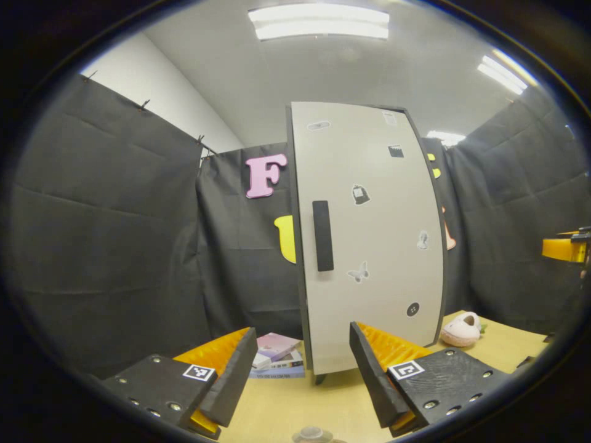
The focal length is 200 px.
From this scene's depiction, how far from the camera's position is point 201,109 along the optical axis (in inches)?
69.57

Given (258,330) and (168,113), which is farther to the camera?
(168,113)

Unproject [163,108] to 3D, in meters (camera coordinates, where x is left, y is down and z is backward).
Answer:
(1.123, -1.091, -1.116)

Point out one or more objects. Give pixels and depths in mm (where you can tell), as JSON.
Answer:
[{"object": "wooden table", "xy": [495, 354]}, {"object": "cabinet door", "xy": [366, 240], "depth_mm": 411}, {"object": "dark vertical handle", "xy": [322, 235], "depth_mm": 400}]

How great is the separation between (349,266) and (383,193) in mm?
205

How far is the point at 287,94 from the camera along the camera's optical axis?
6.454 feet

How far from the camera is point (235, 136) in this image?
2.784m

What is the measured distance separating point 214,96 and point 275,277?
243.7 centimetres

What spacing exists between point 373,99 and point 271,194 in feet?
6.826

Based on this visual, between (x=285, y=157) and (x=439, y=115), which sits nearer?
(x=285, y=157)

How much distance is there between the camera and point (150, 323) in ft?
1.965

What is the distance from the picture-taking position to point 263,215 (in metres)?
1.185

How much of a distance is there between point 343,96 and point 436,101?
1.207 meters

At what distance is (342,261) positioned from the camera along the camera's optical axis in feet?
1.344

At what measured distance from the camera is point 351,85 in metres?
1.729

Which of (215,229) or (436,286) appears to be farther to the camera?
(215,229)

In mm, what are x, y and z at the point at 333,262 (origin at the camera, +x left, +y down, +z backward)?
(-78, 96, -391)

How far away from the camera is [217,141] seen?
7.121ft
